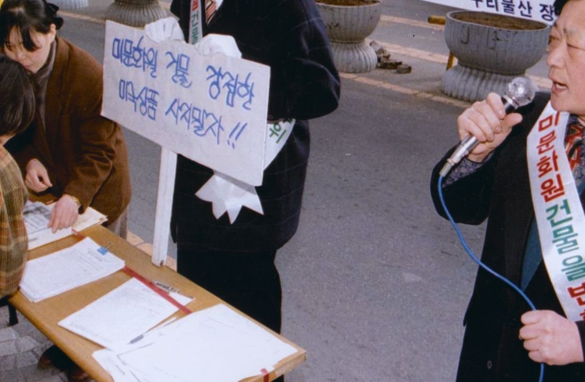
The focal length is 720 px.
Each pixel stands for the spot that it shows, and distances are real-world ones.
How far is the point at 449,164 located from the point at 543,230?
0.30 m

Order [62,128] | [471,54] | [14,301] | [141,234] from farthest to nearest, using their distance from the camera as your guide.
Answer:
[471,54] → [141,234] → [62,128] → [14,301]

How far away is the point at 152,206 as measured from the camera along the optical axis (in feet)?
17.3

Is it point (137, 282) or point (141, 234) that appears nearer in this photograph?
point (137, 282)

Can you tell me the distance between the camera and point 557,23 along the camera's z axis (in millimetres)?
1810

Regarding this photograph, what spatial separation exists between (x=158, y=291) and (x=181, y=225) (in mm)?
312

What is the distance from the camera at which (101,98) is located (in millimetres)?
3002

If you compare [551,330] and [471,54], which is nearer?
[551,330]

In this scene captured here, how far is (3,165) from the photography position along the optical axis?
2.01 m

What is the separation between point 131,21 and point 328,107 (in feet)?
28.2

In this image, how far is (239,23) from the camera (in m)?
2.54

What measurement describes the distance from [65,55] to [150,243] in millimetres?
1757

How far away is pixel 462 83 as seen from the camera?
7828 millimetres

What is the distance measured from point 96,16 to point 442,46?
17.7ft

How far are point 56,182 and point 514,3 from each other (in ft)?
8.58

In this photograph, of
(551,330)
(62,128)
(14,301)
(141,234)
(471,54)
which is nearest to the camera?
(551,330)

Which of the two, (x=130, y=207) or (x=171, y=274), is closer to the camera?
(x=171, y=274)

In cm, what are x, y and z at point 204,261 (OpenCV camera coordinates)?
(-35, 28, 285)

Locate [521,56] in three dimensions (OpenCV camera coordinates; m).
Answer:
(2.29, -1.35, 7.45)

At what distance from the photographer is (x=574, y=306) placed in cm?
187

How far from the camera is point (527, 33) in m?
7.30

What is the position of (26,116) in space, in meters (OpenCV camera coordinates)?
(-0.79, -0.22, 2.08)

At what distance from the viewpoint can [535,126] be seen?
2.02 metres
